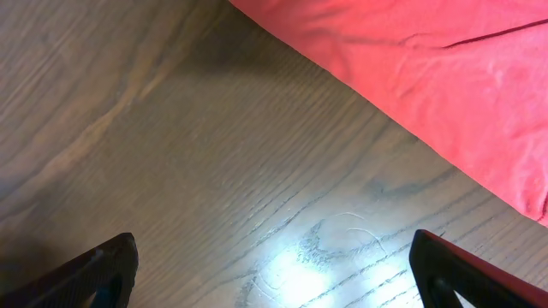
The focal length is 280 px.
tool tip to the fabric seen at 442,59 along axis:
15.1 cm
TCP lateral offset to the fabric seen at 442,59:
right by 13.0 cm
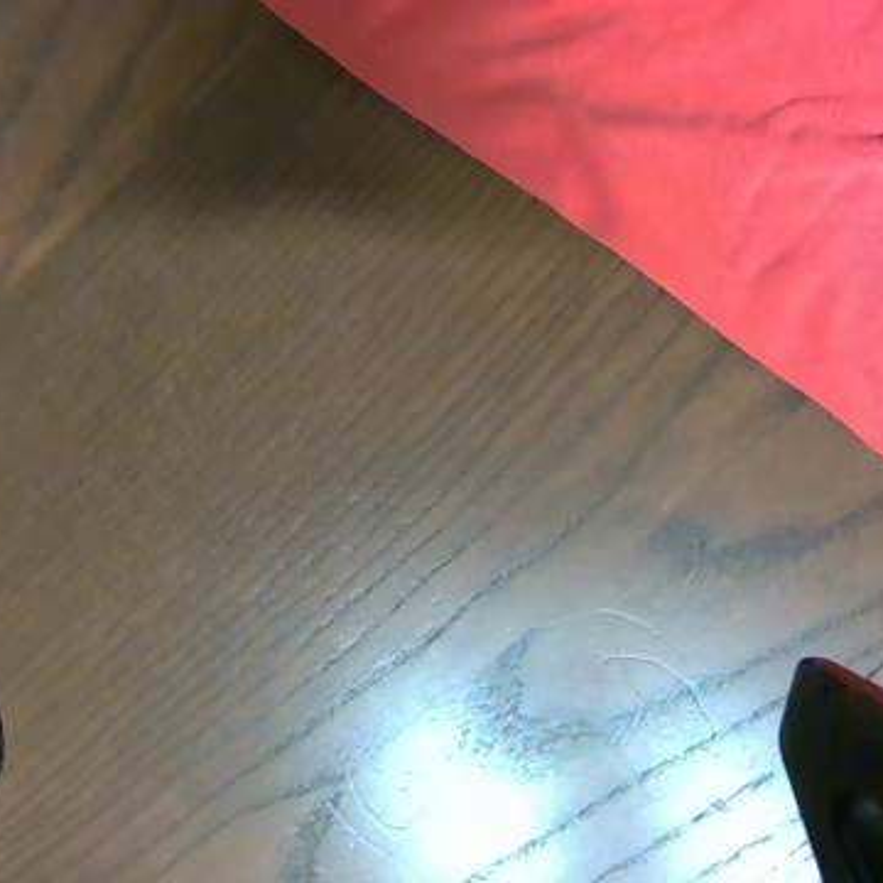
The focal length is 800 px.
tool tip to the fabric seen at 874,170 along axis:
15.1 cm
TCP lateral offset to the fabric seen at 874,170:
right by 13.0 cm
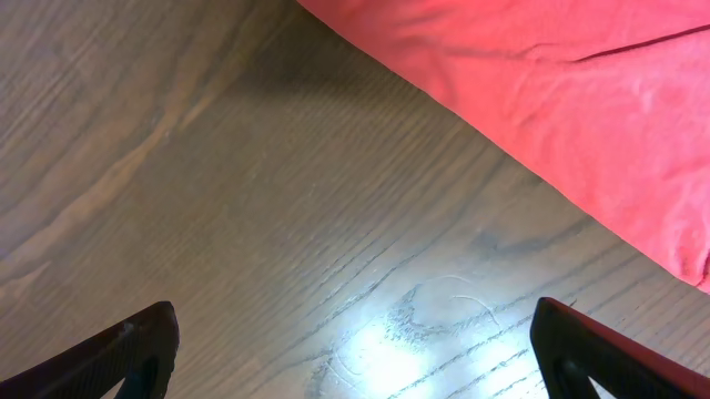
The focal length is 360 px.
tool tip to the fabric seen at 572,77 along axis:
15.0 cm
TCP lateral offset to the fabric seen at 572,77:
right by 13.0 cm
